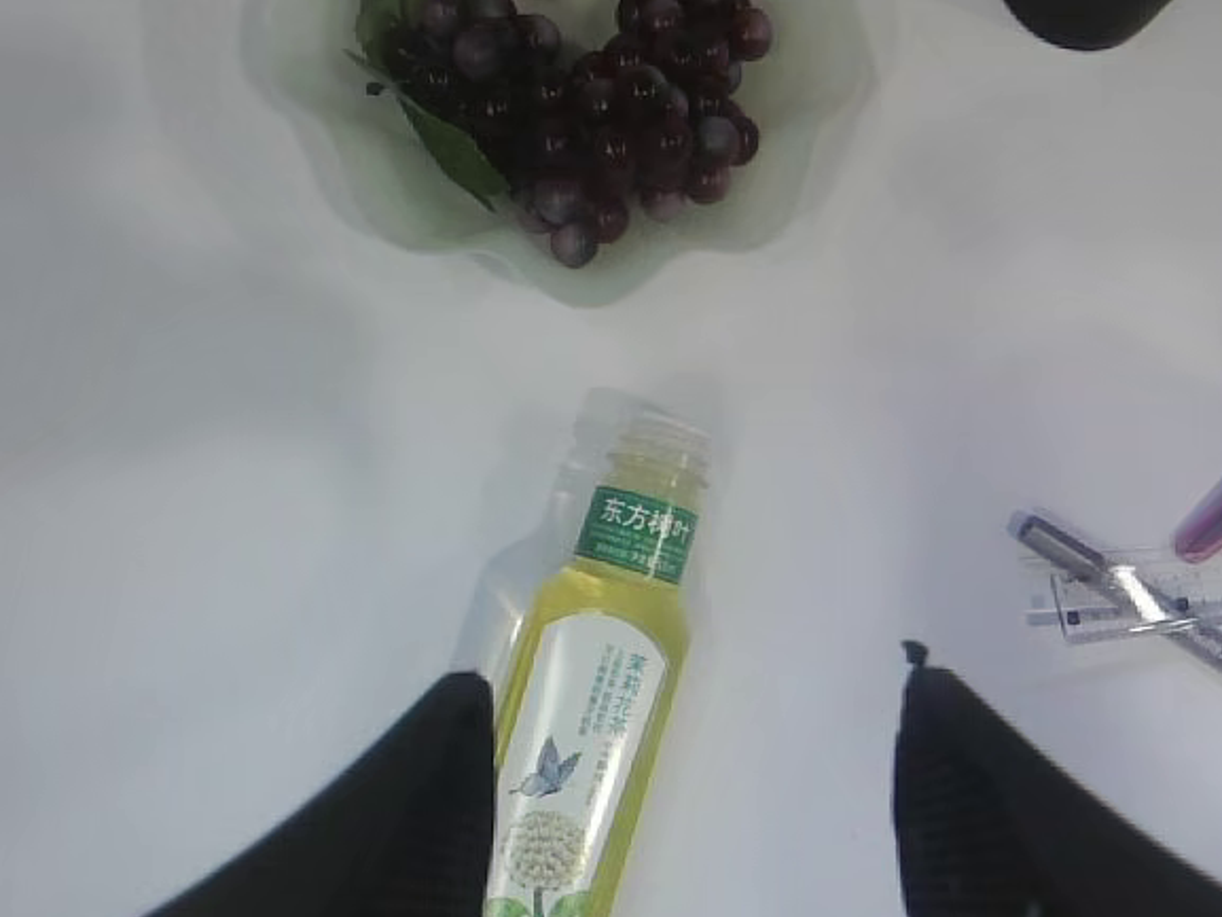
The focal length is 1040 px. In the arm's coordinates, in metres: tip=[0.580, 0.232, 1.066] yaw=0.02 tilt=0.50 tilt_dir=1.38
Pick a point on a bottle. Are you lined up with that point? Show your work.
Bottle: at (591, 782)
Where the gripper would land: (609, 644)
Error right in the picture ~ -0.005 m
Error up in the picture ~ -0.045 m
Picture right, in the arm's axes = (cos(yaw), sin(yaw)) = (cos(0.02), sin(0.02)) = (1.000, 0.020)
Picture up, in the arm's axes = (-sin(yaw), cos(yaw)) = (-0.020, 1.000)
Move = error right * picture right + error up * picture up = -0.005 * (1.000, 0.020) + (-0.045) * (-0.020, 1.000) = (-0.004, -0.045) m
Goal = tip + move = (0.580, 0.232) + (-0.004, -0.045) = (0.576, 0.187) m
Length of the move = sqrt((-0.004)**2 + (-0.045)**2) = 0.045 m
Lined up (within 0.02 m)? 0.045 >= 0.02, so no
